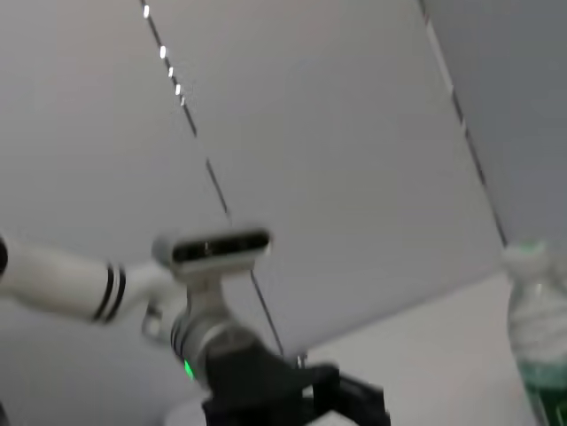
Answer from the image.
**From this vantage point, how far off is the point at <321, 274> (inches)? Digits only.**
33.3

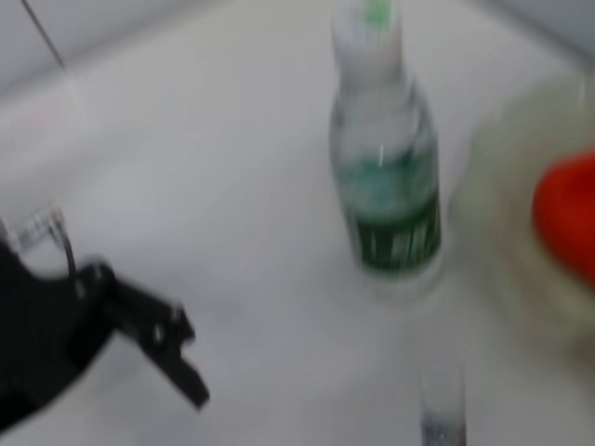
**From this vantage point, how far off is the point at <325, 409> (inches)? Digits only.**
13.1

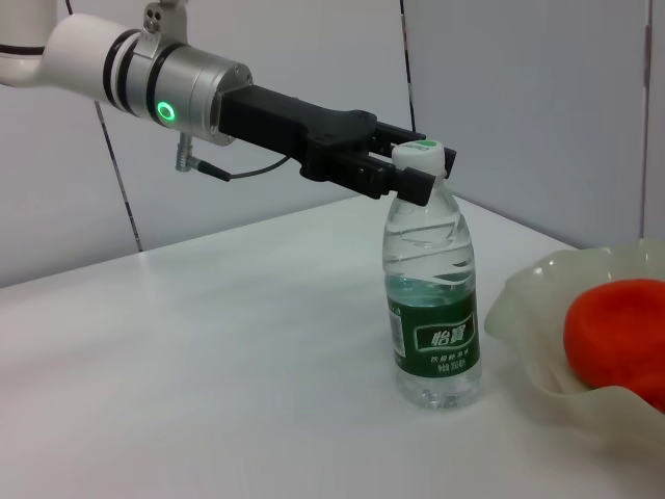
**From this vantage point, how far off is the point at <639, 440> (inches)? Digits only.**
14.1

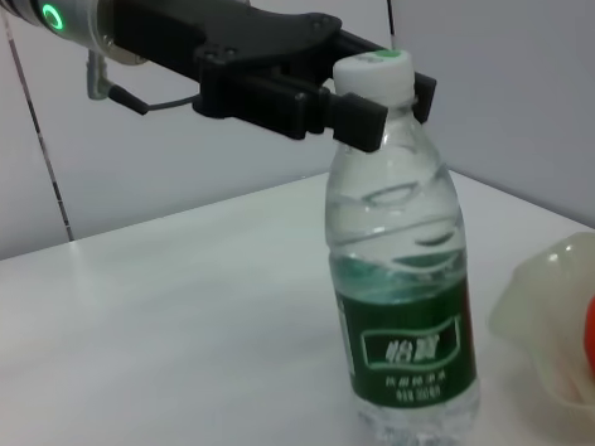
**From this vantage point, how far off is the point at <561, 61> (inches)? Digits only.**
24.7

